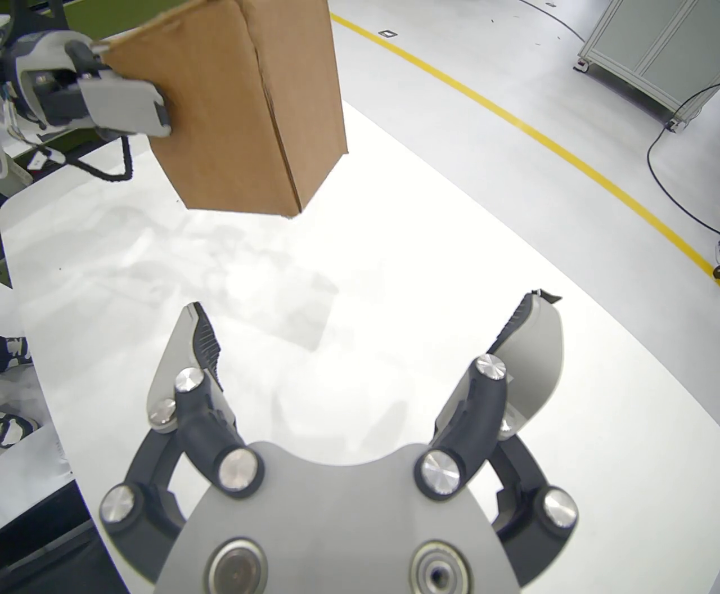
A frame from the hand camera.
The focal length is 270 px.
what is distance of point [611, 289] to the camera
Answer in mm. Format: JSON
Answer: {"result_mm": 1080}
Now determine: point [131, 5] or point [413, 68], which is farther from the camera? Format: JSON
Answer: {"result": "point [413, 68]"}
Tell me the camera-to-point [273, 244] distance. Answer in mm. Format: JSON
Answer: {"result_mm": 368}
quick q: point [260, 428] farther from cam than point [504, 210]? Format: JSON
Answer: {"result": false}
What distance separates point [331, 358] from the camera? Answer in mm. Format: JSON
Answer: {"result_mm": 308}
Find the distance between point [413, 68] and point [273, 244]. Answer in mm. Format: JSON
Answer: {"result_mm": 2163}
